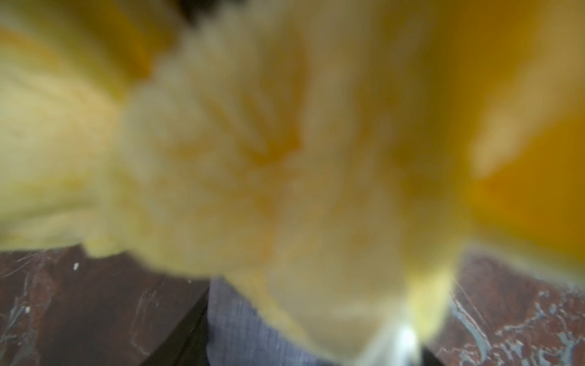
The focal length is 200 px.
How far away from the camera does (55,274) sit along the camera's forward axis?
108 mm

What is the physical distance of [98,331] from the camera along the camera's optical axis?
0.102 m

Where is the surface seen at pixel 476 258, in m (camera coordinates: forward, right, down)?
(0.098, 0.088, 0.034)

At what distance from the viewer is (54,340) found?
0.103 meters

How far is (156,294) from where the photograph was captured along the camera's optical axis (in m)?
0.103

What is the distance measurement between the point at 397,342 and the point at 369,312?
0.93 inches

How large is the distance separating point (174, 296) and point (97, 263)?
46mm

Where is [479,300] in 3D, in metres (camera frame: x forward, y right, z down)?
(0.095, 0.087, 0.052)

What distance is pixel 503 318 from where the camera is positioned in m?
0.093

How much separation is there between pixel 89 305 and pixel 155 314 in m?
0.036

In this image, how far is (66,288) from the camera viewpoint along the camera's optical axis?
10.6cm

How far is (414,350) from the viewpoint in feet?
0.218

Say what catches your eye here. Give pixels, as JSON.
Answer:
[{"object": "blurred yellow cloth", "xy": [221, 159]}]

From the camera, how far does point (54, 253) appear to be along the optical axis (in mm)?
110

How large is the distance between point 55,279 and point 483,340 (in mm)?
212
